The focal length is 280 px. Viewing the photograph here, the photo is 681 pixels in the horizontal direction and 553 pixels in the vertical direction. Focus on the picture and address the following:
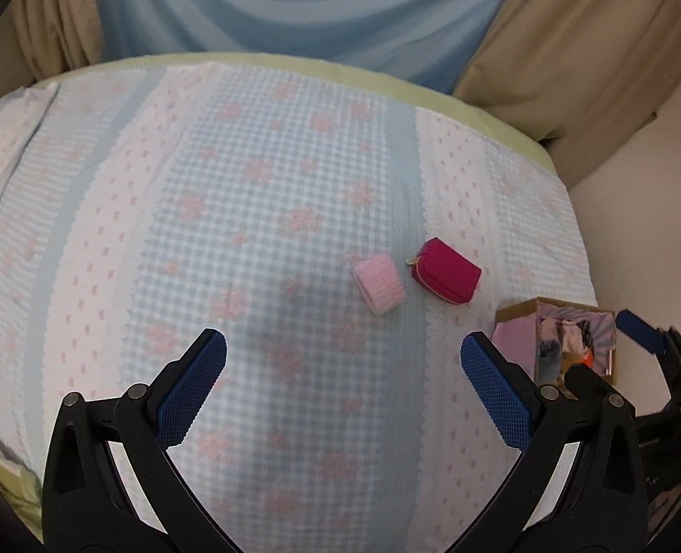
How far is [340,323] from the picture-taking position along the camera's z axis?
15.00 inches

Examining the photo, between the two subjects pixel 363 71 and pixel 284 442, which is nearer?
pixel 284 442

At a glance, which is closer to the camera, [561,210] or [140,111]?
[140,111]

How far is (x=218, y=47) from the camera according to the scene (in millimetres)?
562

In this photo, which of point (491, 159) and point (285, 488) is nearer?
point (285, 488)

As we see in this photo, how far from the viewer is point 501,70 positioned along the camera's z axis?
1.611 feet

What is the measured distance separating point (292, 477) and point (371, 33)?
1.009 metres

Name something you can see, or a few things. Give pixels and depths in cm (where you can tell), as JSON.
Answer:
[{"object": "pale pink knitted roll", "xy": [380, 283], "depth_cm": 37.1}, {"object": "wall", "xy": [654, 203]}, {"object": "magenta zip pouch", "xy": [447, 276], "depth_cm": 39.3}, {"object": "cardboard box", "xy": [567, 339], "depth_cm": 39.1}]

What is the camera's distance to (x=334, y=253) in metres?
0.406

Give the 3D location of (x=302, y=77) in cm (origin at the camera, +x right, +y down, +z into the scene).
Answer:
(-8.5, -43.5, 48.9)

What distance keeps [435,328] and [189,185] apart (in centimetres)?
45.4

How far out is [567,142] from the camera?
0.595m

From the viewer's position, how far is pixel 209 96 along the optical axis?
42.7 cm

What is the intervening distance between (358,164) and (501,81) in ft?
1.774

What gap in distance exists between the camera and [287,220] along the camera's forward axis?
0.403 m

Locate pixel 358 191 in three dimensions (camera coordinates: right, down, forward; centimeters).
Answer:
(2.9, -14.2, 44.4)

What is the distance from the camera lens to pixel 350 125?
1.570 feet

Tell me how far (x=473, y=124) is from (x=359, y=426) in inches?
28.60
